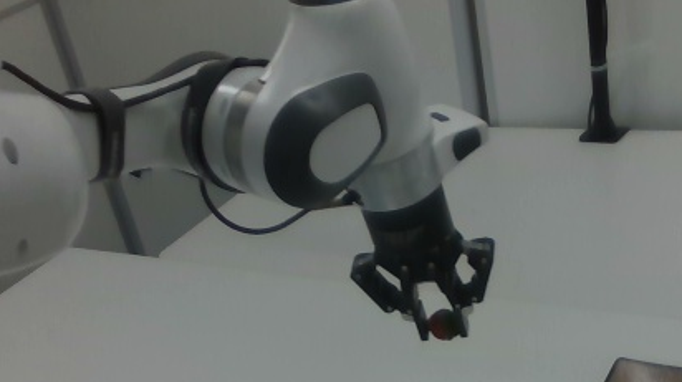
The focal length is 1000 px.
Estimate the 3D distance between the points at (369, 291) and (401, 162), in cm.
17.1
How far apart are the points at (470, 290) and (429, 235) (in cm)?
8.5
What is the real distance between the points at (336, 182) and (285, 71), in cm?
8.7
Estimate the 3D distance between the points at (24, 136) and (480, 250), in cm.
44.2
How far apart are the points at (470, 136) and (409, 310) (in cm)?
18.3
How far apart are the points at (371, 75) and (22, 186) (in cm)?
29.1
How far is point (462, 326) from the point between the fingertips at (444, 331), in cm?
2.8
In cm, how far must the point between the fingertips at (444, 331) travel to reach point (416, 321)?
3.5
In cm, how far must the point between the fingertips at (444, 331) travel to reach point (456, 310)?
4.3
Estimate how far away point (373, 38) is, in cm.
73.9
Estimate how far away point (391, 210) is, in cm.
85.3
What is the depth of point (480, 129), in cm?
85.5
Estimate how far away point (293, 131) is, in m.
0.707
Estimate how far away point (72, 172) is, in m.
0.586
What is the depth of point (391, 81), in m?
0.763
